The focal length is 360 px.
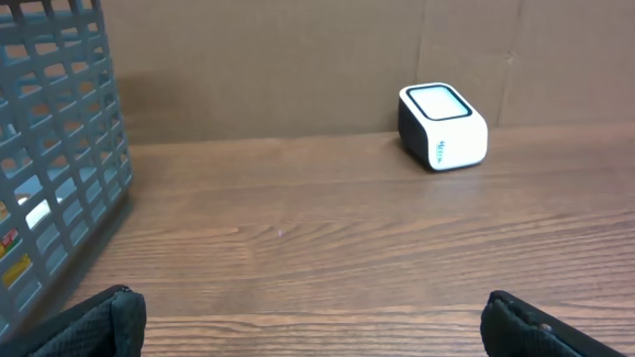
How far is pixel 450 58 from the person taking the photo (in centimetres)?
56.9

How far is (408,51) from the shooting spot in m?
0.564

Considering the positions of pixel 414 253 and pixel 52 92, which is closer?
pixel 52 92

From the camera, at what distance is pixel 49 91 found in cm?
27.5

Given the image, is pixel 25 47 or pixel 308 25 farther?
pixel 308 25

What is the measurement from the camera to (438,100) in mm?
510

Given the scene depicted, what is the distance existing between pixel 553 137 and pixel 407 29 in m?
0.288

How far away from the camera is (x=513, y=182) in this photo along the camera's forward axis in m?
0.458

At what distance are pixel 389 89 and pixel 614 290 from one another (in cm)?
40.1

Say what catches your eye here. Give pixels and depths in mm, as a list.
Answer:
- scanner (441, 126): 467 mm
- grey basket wall (34, 179): 273 mm

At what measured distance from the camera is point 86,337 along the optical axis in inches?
2.89

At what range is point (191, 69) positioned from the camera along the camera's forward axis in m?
0.582

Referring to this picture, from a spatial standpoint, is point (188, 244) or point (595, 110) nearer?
point (188, 244)

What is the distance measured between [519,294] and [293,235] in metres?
0.217

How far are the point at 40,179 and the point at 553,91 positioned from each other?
0.701 metres

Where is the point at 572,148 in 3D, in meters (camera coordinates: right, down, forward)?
(0.378, -0.044, 0.531)

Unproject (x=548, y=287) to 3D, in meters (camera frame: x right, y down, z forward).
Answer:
(0.199, 0.094, 0.309)

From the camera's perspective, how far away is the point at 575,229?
1.225 ft
